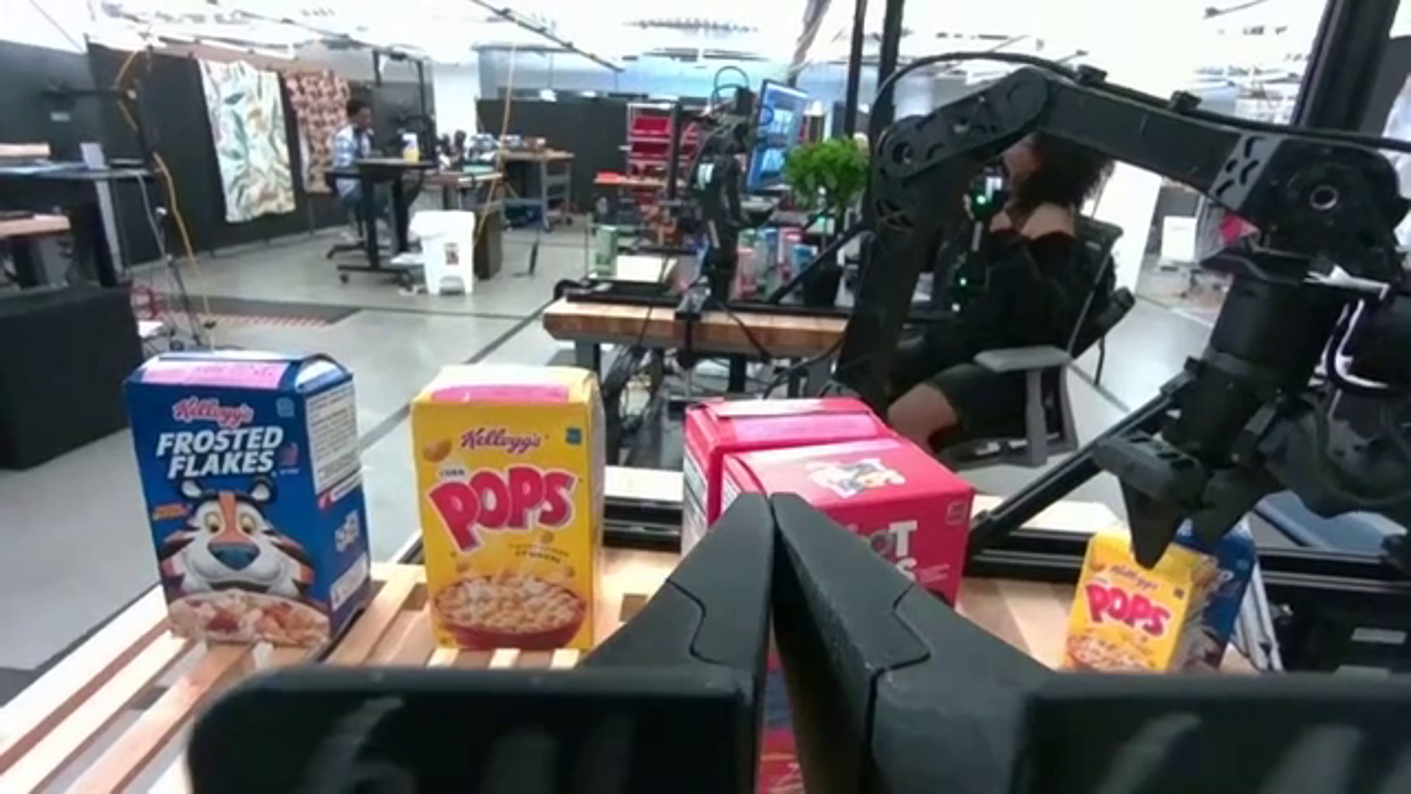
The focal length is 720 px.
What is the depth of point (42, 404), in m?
2.595
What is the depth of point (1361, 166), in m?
0.392
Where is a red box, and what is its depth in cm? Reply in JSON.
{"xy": [874, 481], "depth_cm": 22.7}
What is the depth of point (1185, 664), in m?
0.550
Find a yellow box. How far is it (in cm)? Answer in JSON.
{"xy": [508, 420], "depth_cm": 28.9}
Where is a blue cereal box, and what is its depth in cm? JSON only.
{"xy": [243, 415], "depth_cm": 28.7}
